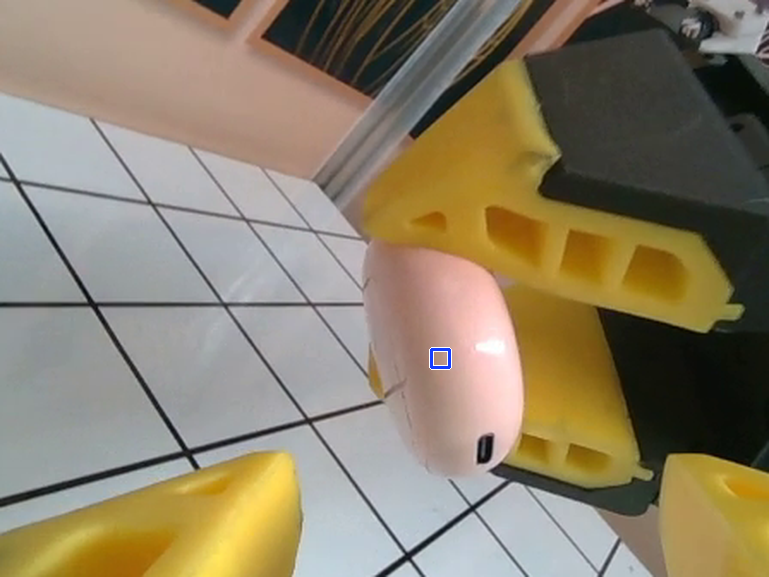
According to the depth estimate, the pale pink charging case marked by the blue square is 111mm from the camera.
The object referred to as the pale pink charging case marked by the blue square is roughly 40mm long.
